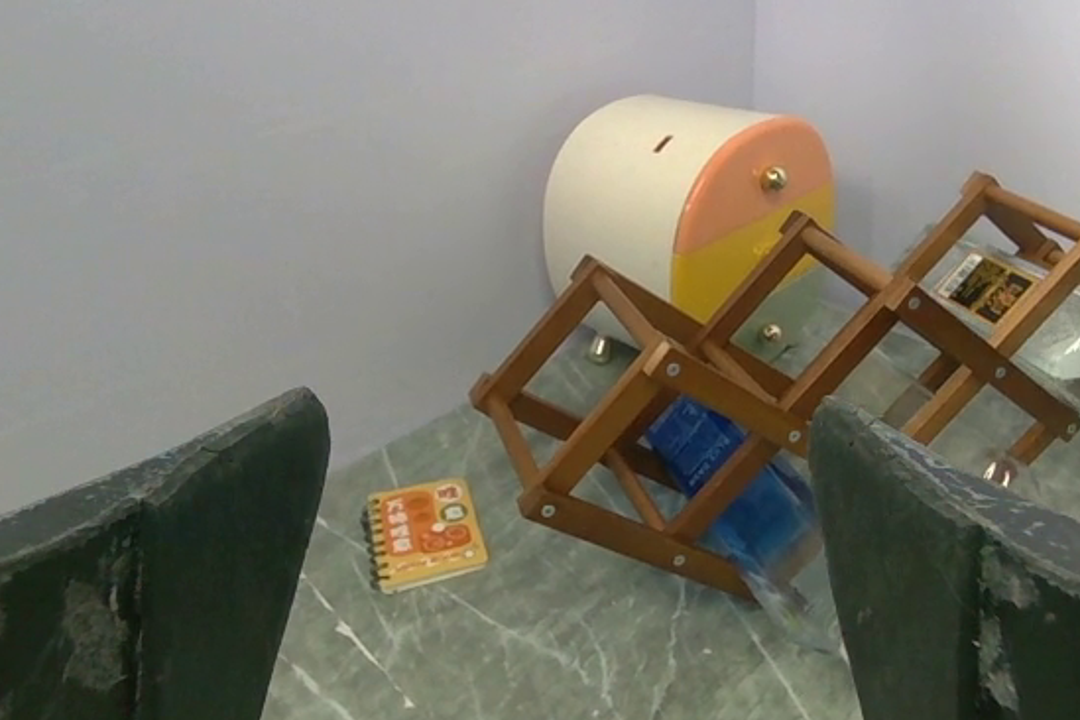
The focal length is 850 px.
Please check if the orange notepad at pixel (420, 518)'s width goes beyond 10 centimetres. True or false?

false

Please tell me the depth of the orange notepad at pixel (420, 518) as seen from the camera. A rough figure will do. Spell it out.

sixty-seven centimetres

